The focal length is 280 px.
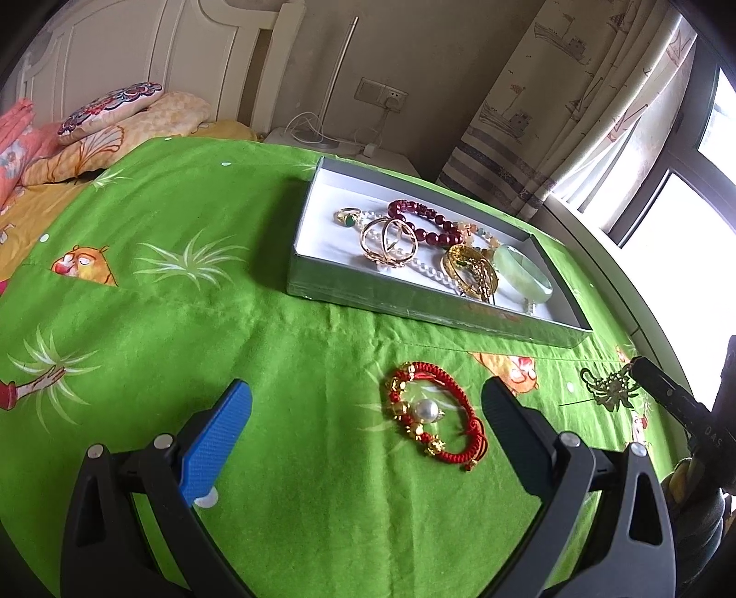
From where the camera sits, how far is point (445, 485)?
120 millimetres

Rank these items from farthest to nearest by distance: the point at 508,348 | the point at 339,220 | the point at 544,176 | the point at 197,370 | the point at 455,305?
the point at 544,176, the point at 339,220, the point at 508,348, the point at 455,305, the point at 197,370

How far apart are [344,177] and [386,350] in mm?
197

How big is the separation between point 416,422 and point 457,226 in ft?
0.763

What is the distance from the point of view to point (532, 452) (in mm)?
67

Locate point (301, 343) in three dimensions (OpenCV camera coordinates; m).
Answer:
(-0.035, 0.022, 0.150)

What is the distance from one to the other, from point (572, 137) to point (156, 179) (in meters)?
0.762

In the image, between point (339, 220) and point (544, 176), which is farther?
point (544, 176)

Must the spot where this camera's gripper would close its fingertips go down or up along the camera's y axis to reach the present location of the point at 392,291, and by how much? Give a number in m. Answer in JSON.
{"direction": "up", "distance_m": 0.041}

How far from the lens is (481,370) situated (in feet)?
0.594

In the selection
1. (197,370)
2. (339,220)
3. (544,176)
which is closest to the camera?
(197,370)

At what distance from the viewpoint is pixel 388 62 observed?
2.324 feet

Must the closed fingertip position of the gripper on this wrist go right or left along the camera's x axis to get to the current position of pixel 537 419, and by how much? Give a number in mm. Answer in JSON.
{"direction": "right", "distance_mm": 56}

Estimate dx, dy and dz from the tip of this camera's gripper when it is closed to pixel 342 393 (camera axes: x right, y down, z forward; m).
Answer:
(-0.012, 0.011, 0.008)

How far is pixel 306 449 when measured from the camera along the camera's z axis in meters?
0.114

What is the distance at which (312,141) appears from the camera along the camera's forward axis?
2.522 feet

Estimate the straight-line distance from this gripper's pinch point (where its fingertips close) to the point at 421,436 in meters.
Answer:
0.044

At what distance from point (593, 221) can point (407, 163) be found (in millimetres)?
681

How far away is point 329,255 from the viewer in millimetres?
202

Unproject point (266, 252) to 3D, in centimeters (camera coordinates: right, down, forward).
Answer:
(-6.9, -3.5, 18.6)

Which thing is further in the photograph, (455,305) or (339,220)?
(339,220)

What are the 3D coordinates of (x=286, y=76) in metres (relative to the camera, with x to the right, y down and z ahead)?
(-0.270, -0.762, 0.703)

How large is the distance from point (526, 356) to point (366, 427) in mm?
155

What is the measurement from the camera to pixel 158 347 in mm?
116

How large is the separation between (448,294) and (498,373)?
0.241ft

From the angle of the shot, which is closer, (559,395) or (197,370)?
(197,370)

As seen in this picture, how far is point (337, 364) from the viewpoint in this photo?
0.149 m
